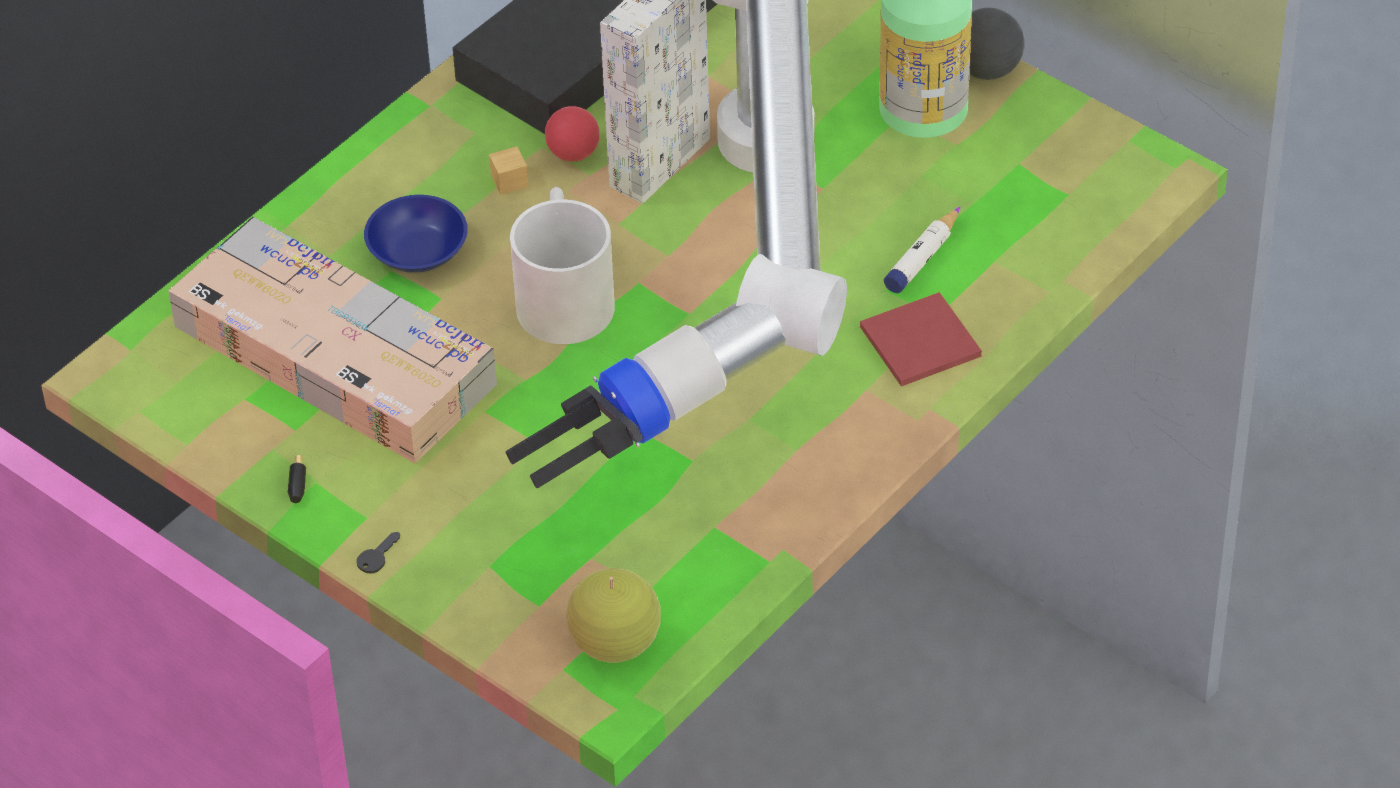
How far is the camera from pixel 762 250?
2795 mm

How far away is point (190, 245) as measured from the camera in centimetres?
359.4

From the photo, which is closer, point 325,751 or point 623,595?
point 325,751

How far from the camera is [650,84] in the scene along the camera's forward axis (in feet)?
9.755

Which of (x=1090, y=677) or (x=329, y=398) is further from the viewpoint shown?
(x=1090, y=677)

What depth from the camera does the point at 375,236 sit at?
9.892ft

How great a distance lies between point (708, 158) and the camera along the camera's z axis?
308.2cm

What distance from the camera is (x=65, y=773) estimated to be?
2.633 meters

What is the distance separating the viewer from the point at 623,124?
2.999 m

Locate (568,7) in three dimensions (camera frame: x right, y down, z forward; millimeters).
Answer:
(-105, -308, 3147)

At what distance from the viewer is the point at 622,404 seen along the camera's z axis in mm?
2739

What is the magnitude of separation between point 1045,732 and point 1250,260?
598mm

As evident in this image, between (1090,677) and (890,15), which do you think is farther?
(1090,677)

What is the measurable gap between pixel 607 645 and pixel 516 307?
0.353 m

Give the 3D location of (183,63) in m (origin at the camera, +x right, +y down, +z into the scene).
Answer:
(-0.451, -0.289, 3.453)

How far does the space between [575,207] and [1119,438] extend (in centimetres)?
70.6

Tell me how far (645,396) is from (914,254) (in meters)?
0.334
